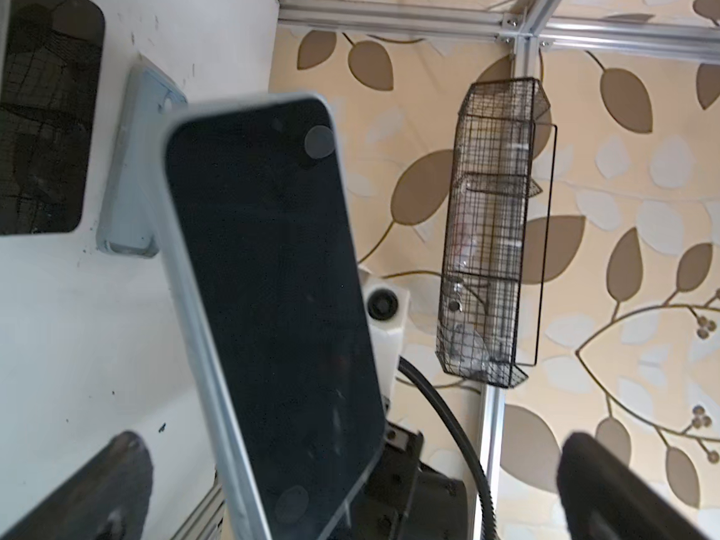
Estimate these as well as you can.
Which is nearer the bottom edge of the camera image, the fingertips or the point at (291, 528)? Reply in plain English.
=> The point at (291, 528) is nearer the bottom of the camera image than the fingertips.
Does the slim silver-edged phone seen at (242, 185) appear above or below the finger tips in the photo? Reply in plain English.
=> In the photo, the slim silver-edged phone seen at (242, 185) is above the finger tips.
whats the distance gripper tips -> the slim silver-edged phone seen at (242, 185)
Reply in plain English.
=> Distance from the claw tips to the slim silver-edged phone seen at (242, 185) is estimated at 7.2 cm.
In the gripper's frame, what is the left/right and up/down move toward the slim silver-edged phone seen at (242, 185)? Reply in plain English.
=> The alignment correction needed for the slim silver-edged phone seen at (242, 185) in the gripper's frame is 3.1 cm to the left and 4.2 cm up.
